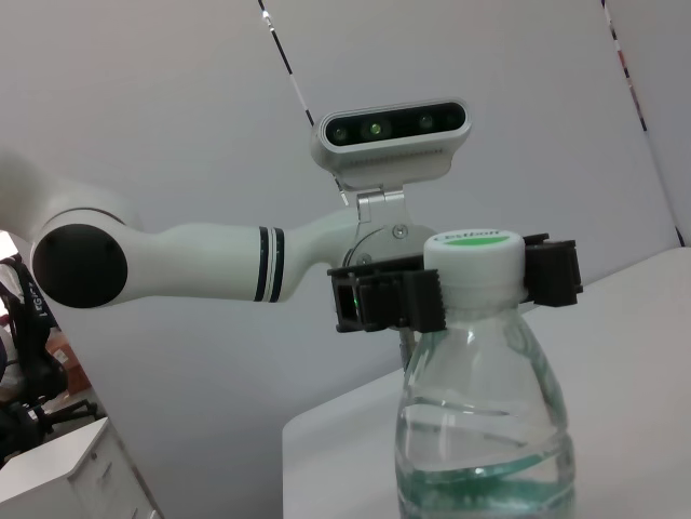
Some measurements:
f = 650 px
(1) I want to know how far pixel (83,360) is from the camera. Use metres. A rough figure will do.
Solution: It's about 0.86 metres away.
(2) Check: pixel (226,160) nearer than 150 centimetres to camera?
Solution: yep
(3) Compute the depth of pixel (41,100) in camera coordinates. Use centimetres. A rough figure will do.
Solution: It's 80 centimetres away.
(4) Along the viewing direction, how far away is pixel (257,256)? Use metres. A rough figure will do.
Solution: Approximately 0.52 metres.
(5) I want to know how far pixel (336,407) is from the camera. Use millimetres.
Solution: Estimated at 865 millimetres.
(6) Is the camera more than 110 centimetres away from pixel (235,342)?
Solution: nope
